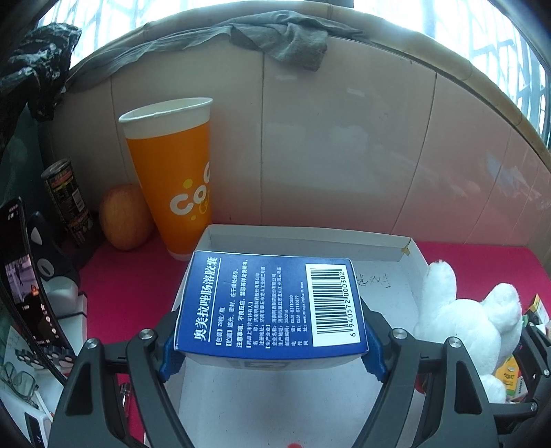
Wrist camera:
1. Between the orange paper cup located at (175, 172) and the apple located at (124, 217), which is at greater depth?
The apple lies farther out.
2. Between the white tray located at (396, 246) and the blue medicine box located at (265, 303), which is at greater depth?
The white tray lies farther out.
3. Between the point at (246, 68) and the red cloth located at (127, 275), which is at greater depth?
The red cloth located at (127, 275) lies farther out.
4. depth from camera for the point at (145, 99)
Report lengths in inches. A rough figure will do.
Somewhere near 7 in.
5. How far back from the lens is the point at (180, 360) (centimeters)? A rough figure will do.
Roughly 8 cm.
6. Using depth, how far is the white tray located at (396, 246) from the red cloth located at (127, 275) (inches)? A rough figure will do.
I'd say 13 in.
